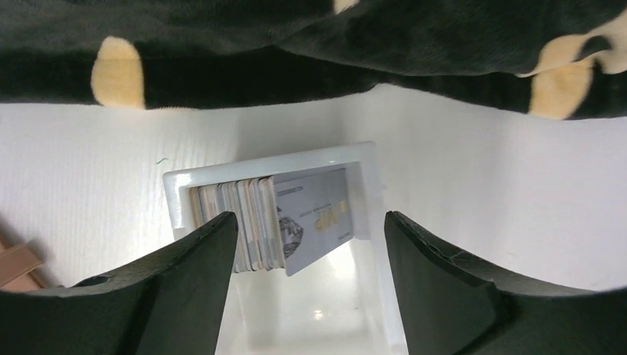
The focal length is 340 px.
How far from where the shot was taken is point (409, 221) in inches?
5.02

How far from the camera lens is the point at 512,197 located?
27.5cm

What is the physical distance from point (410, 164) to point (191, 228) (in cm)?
17.1

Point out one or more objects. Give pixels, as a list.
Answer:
- clear plastic tray (370, 159)

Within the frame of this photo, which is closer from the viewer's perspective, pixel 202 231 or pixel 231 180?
pixel 202 231

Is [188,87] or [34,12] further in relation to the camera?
[188,87]

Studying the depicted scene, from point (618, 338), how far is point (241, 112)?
249mm

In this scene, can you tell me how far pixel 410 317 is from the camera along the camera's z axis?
11.1 centimetres

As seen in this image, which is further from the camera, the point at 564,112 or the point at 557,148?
the point at 557,148

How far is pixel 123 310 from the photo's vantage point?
6.0 cm

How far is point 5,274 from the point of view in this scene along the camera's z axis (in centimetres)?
23.4

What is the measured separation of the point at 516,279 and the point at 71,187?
29.7 cm

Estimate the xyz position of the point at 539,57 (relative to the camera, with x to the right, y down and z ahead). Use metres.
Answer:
(0.129, -0.069, 0.193)

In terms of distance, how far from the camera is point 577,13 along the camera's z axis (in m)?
0.17

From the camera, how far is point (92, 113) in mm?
256

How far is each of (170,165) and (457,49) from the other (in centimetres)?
21.4

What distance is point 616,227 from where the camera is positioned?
0.28m

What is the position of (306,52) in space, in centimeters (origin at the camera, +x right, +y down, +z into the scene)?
(-0.5, -8.2, 22.3)
